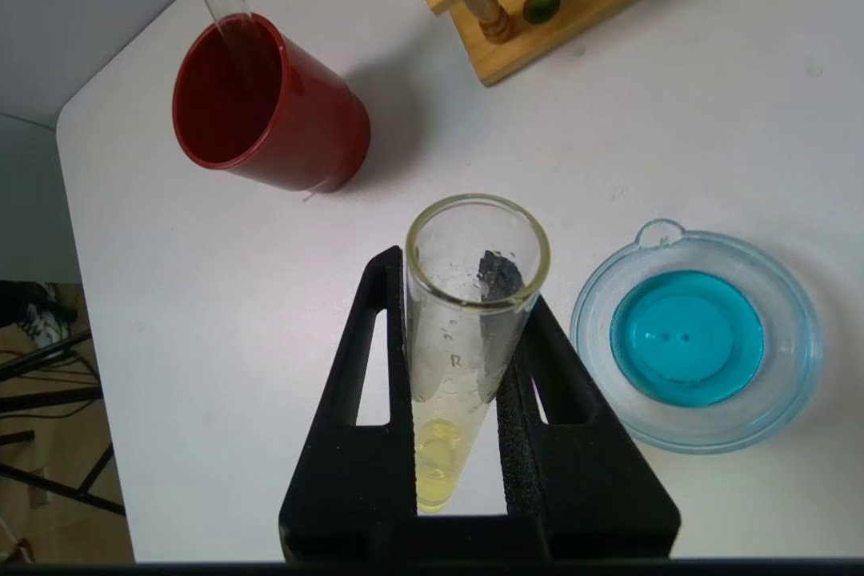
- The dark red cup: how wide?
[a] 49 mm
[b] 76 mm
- [b]
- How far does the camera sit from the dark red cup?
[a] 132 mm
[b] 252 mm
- [b]
